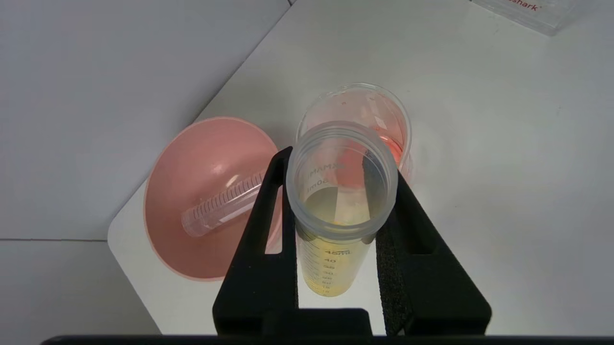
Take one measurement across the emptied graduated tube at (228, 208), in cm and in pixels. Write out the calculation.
Actual size ~ 2.9 cm
Edge pixels: (220, 192), (234, 218)
Size in the image = sqrt((234 - 220)**2 + (218 - 192)**2) = 30 px
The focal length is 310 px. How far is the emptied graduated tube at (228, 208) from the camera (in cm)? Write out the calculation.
Distance = focal length * actual size / size in the image = 310 * 2.9 / 30 = 30.0 cm
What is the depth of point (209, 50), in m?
0.348
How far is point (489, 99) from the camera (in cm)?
29.3
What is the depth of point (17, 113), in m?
0.254
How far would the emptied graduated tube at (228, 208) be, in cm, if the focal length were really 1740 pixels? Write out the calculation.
Distance = focal length * actual size / size in the image = 1740 * 2.9 / 30 = 168.2 cm
